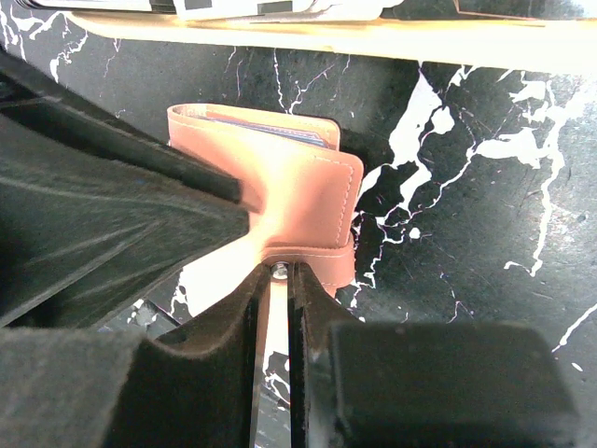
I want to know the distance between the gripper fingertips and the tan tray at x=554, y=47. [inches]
4.4
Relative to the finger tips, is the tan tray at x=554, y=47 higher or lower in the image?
higher
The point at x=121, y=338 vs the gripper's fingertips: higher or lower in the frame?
lower
